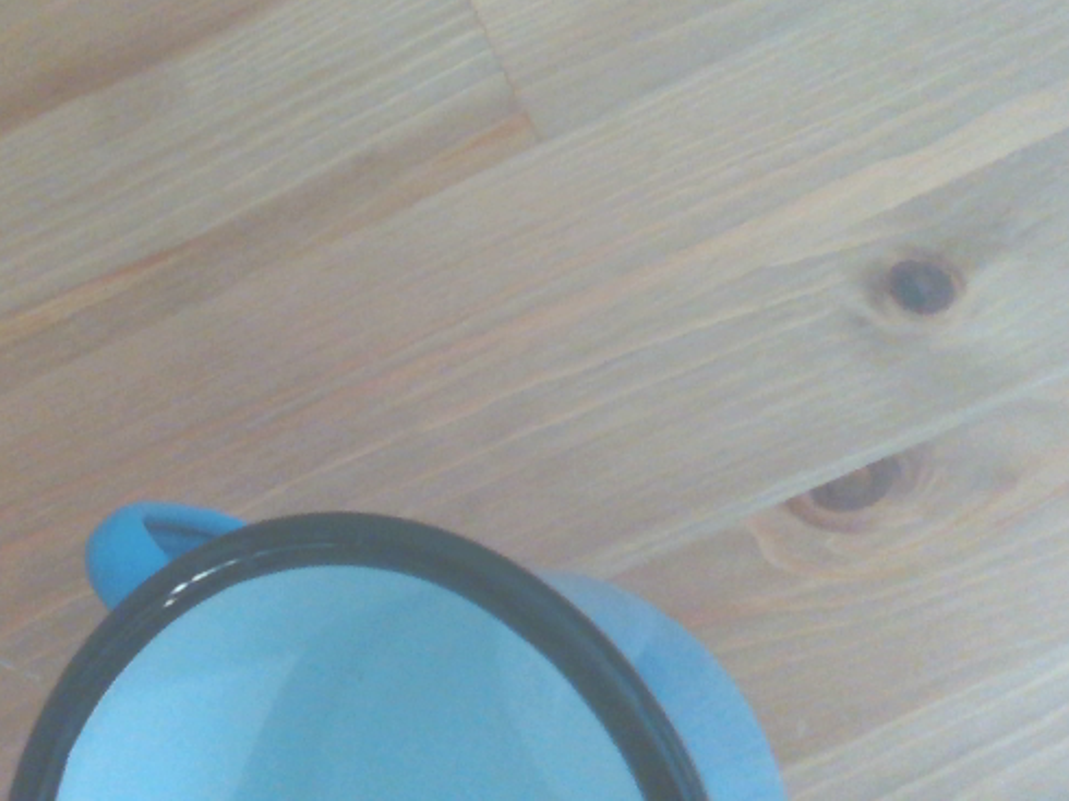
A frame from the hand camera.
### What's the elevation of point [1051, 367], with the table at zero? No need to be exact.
0 in

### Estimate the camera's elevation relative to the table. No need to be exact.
11 in

